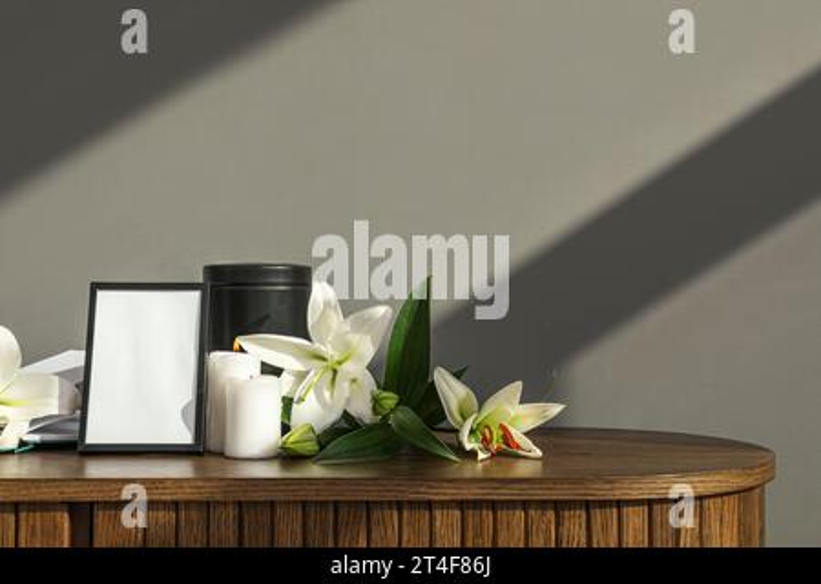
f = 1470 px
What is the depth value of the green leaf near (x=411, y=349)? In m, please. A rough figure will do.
1.9 m.
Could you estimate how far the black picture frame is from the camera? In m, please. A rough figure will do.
1.8 m.
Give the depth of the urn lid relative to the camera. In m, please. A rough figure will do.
1.9 m.
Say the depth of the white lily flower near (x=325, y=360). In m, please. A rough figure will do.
1.8 m.
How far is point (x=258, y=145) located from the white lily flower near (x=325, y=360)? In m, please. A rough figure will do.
0.5 m.
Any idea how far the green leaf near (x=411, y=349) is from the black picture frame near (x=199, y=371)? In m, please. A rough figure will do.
0.3 m.
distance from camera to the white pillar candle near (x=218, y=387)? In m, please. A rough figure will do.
1.9 m.
